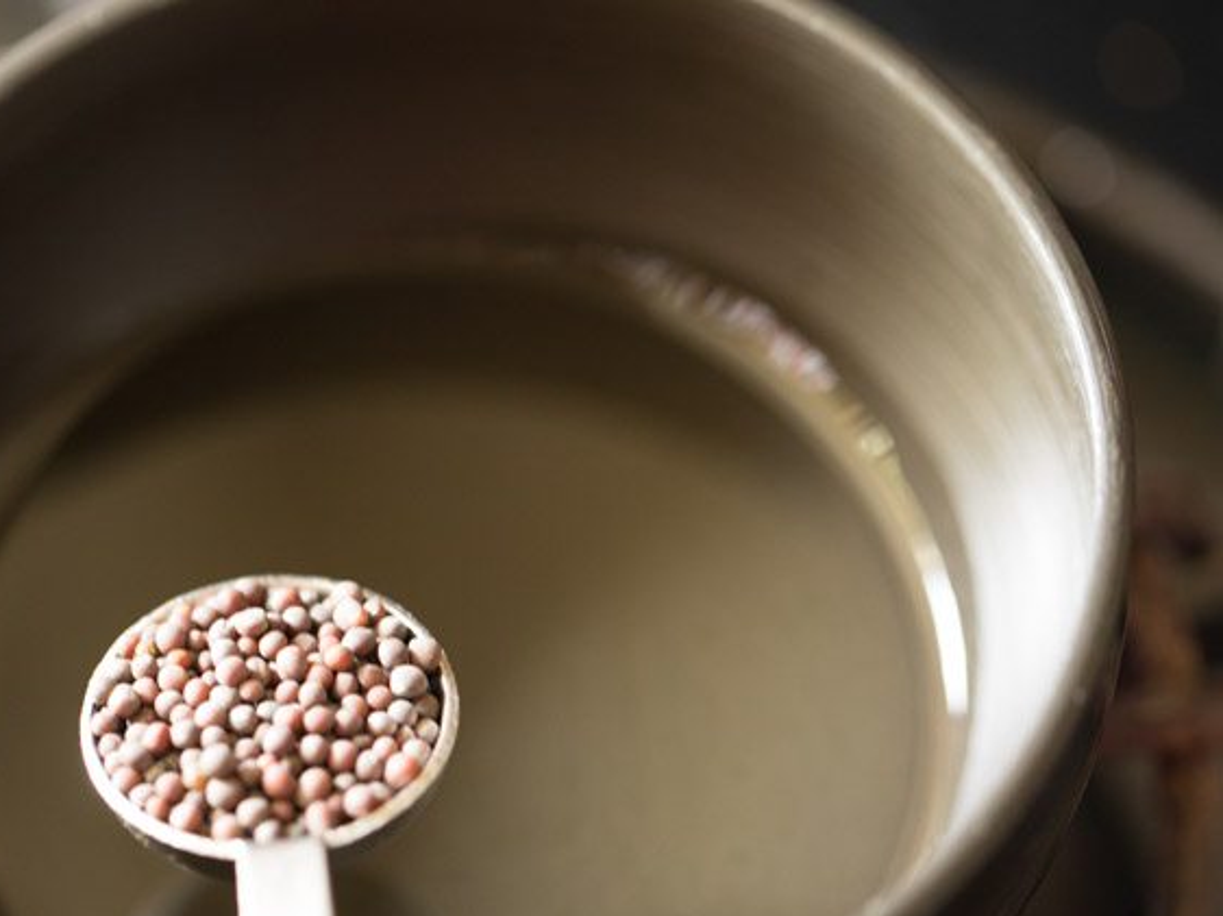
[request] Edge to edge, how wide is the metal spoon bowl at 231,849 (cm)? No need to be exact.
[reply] Roughly 2 cm
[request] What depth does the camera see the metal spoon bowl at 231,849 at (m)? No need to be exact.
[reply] Roughly 0.17 m
